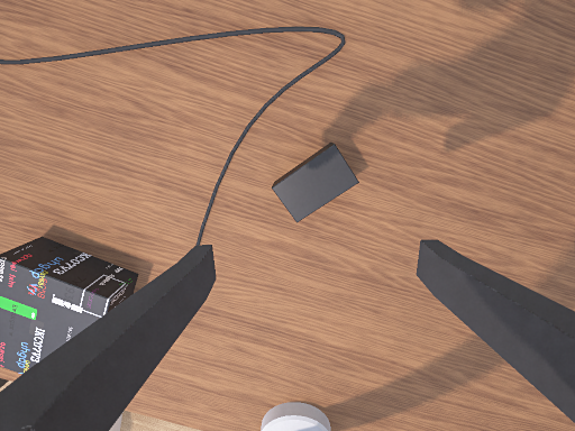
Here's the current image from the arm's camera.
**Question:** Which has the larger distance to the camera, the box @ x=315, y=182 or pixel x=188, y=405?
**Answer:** Pixel x=188, y=405

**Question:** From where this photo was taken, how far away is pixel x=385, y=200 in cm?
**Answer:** 26.8 cm

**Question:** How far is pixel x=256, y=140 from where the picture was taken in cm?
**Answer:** 25.6 cm

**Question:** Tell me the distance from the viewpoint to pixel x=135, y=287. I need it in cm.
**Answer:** 31.0 cm

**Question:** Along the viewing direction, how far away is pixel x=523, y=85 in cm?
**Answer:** 23.3 cm

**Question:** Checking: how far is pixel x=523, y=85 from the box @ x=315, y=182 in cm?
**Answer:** 19.2 cm

